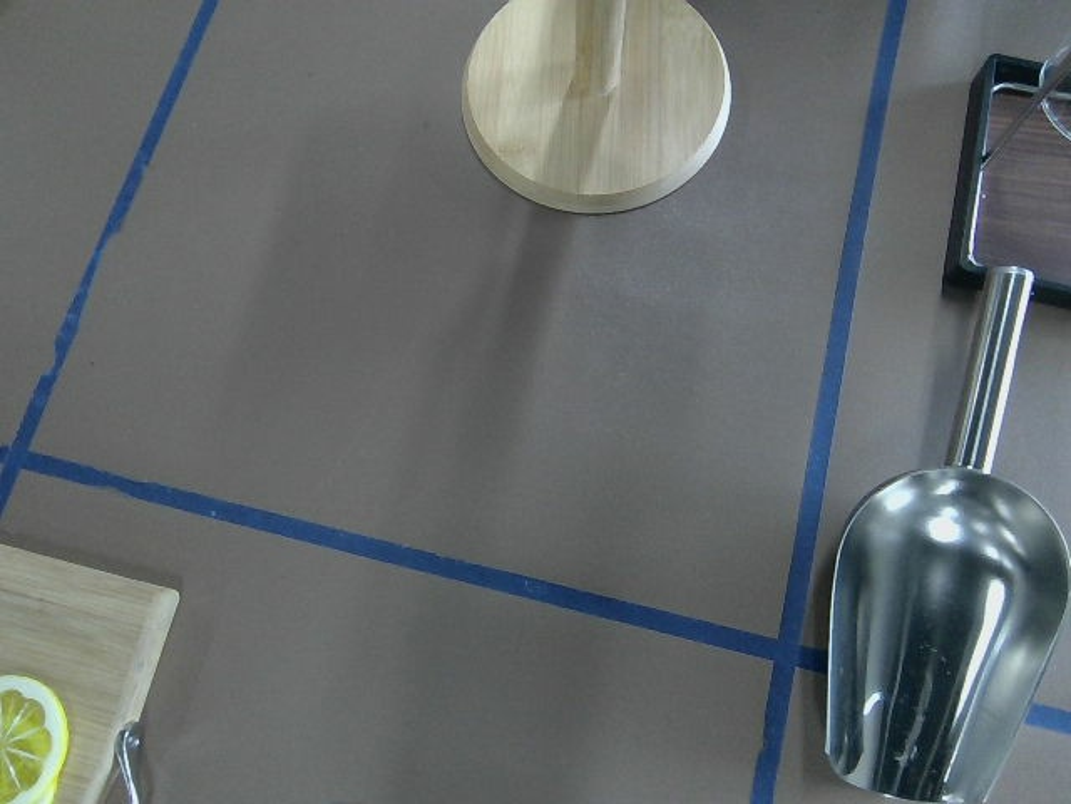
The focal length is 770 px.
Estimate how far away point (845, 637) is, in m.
0.347
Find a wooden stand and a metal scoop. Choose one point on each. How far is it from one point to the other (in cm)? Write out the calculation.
Wooden stand: at (596, 99), depth ≈ 43.1 cm
Metal scoop: at (949, 578), depth ≈ 34.0 cm
Difference across the image ≈ 28.7 cm
Depth difference = 43.1 - 34.0 = 9.1 cm
Straight-line distance = sqrt(difference across the image^2 + depth difference^2) = sqrt(28.7^2 + 9.1^2) = 30.1 cm
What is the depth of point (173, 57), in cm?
46.4
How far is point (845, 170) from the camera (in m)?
0.426
